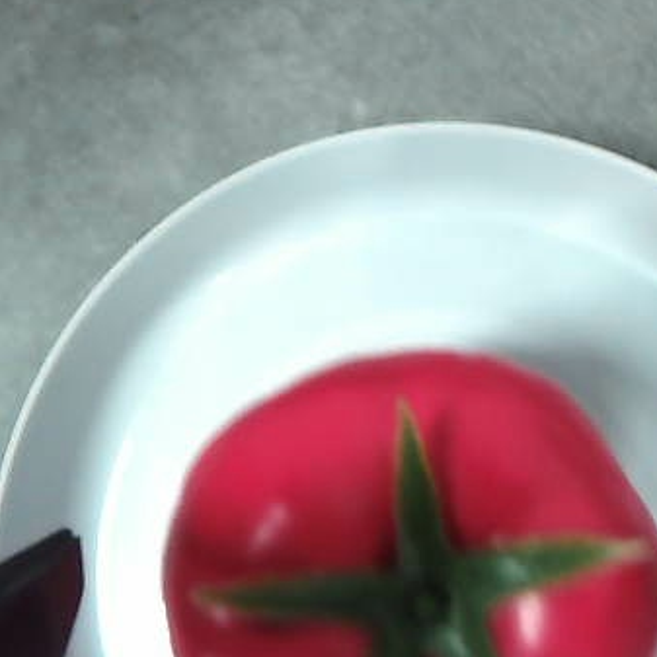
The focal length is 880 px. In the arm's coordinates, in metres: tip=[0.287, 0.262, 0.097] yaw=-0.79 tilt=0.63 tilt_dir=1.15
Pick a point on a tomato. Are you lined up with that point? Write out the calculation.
Tomato: at (418, 572)
Spot straight below the gripper: (397, 555)
Error right in the picture ≈ 0.003 m
Error up in the picture ≈ -0.001 m
Picture right, in the arm's axes = (cos(yaw), sin(yaw)) = (cos(-0.79), sin(-0.79)) = (0.704, -0.710)
Picture up, in the arm's axes = (-sin(yaw), cos(yaw)) = (0.710, 0.704)
Move = error right × picture right + error up × picture up = 0.003 × (0.704, -0.710) + (-0.001) × (0.710, 0.704) = (0.001, -0.003) m
Goal = tip + move = (0.287, 0.262) + (0.001, -0.003) = (0.288, 0.259) m
Distance to move = √(0.001² + (-0.003)²) = 0.003 m
Lined up (within 0.02 m)? 0.003 < 0.02, so yes
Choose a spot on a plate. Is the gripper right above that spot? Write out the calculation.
Plate: at (531, 248)
Spot straight below the gripper: (397, 555)
Error right in the picture ≈ 0.015 m
Error up in the picture ≈ 0.064 m
Picture right, in the arm's axes = (cos(yaw), sin(yaw)) = (cos(-0.79), sin(-0.79)) = (0.704, -0.710)
Picture up, in the arm's axes = (-sin(yaw), cos(yaw)) = (0.710, 0.704)
Move = error right × picture right + error up × picture up = 0.015 × (0.704, -0.710) + 0.064 × (0.710, 0.704) = (0.056, 0.034) m
Goal = tip + move = (0.287, 0.262) + (0.056, 0.034) = (0.343, 0.296) m
Distance to move = √(0.056² + 0.034²) = 0.066 m
Lined up (within 0.02 m)? 0.066 ≥ 0.02, so no
